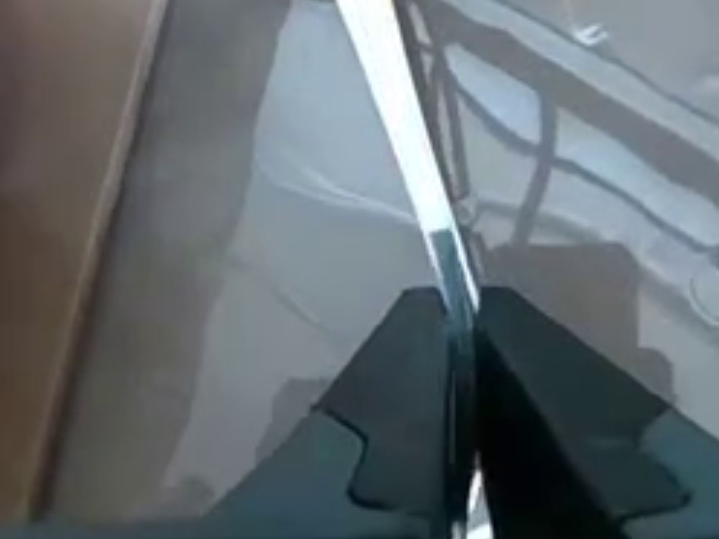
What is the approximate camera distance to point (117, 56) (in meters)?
0.166

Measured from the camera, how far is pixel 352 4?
0.139m

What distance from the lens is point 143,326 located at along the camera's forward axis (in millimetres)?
161

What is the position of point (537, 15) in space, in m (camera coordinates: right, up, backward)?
(0.029, 0.041, -0.148)

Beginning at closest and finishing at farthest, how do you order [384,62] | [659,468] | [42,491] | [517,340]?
1. [659,468]
2. [517,340]
3. [384,62]
4. [42,491]

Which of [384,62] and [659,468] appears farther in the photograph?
[384,62]

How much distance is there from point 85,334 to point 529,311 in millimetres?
91

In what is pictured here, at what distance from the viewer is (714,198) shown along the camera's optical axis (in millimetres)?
142

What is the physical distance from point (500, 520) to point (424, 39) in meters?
0.086

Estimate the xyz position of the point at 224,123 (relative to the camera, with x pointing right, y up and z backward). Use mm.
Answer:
(-23, 25, -160)

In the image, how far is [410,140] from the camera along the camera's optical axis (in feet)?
0.456

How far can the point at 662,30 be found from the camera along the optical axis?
0.144 metres

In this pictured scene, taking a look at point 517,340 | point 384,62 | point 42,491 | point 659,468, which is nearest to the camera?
point 659,468

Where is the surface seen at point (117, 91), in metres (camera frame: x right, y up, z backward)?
(-0.043, 0.032, -0.165)

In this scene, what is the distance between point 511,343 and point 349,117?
0.073 m

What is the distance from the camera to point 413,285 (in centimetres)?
14.9

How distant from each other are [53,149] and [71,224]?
0.56 inches

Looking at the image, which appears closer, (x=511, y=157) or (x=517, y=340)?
(x=517, y=340)

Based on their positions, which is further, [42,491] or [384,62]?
[42,491]

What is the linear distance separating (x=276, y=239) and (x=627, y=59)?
0.206 feet

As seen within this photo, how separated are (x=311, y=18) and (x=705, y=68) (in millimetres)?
64

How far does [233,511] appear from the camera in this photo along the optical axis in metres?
0.062

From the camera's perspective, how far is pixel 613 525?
0.063 meters
